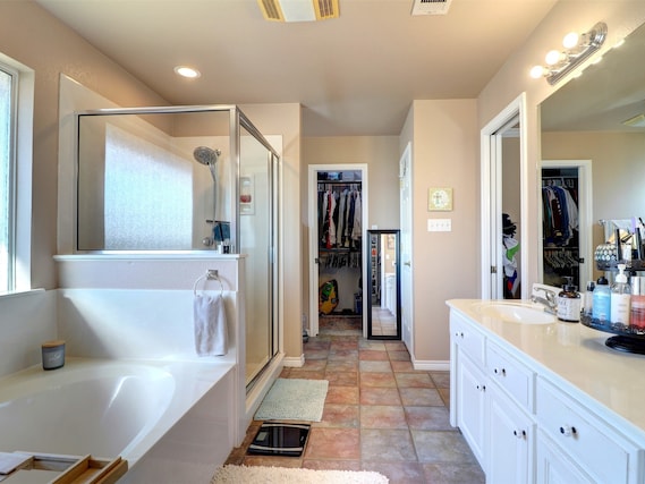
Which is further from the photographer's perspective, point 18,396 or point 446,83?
point 446,83

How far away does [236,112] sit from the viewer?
1.83 meters

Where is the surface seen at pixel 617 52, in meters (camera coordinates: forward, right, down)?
(1.19, 1.26, -0.81)

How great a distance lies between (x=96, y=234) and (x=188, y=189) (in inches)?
26.6

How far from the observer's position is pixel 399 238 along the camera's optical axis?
345cm

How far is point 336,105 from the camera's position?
277cm

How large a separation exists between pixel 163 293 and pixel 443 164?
2422 millimetres

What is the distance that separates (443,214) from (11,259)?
2.94 meters

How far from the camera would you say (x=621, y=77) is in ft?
3.83

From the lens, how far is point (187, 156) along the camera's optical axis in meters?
2.51

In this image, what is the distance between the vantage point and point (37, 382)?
4.89 ft

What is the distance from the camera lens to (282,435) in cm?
177

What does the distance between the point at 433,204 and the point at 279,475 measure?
2.25m

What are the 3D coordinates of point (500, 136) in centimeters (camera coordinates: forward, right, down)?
(228, 144, -85)

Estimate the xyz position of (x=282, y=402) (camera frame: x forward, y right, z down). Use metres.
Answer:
(2.12, -0.28, 1.16)

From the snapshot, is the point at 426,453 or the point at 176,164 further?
the point at 176,164

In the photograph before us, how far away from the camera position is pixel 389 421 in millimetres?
1877

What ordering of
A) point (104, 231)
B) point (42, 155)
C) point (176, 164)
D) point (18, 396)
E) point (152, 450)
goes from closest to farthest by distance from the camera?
point (152, 450), point (18, 396), point (42, 155), point (104, 231), point (176, 164)

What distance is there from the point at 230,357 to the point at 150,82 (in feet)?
7.35

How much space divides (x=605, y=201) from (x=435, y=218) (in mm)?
1385

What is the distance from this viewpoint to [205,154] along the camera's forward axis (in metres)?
2.45

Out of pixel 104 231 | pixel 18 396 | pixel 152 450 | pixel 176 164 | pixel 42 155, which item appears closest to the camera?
pixel 152 450

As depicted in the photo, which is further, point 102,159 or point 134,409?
point 102,159
